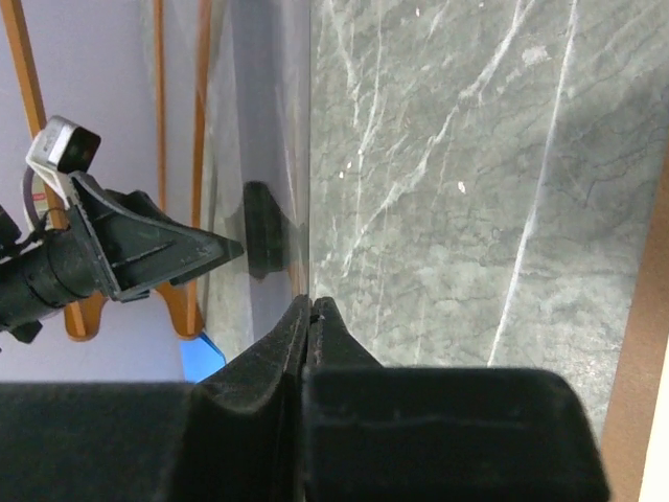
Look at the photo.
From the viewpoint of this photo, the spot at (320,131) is 274 mm away.
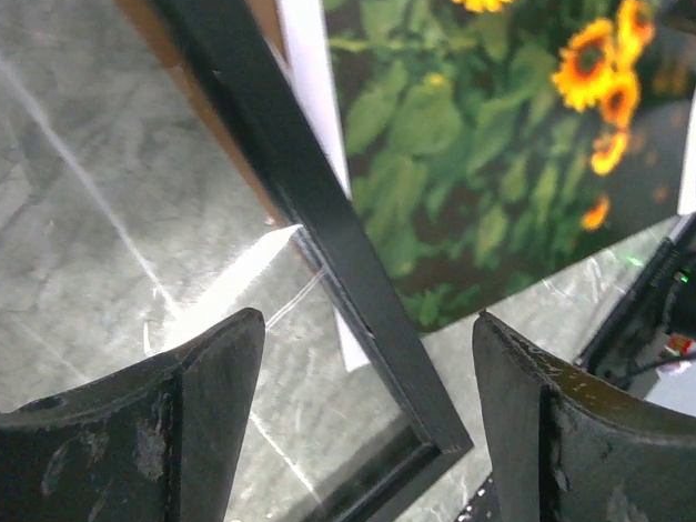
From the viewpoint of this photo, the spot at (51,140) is 155 mm away.
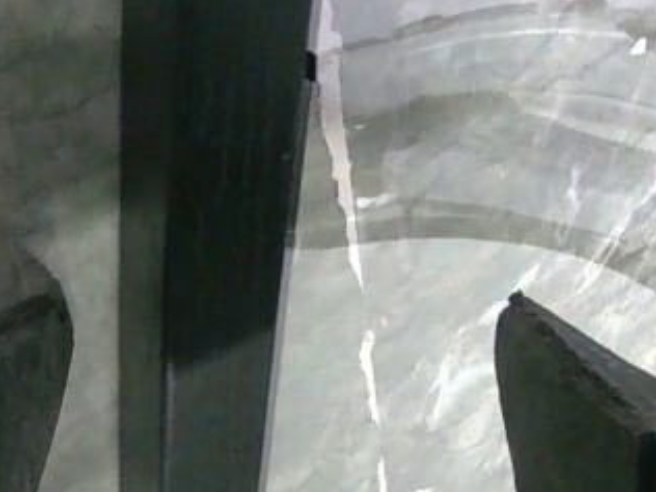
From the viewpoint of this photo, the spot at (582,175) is 196 mm away.
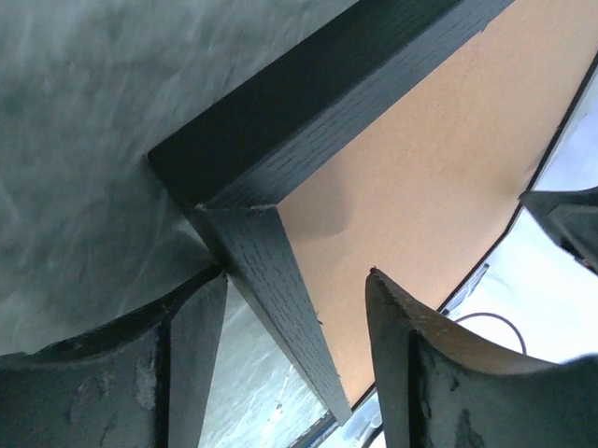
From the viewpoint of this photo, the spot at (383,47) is 110 mm away.
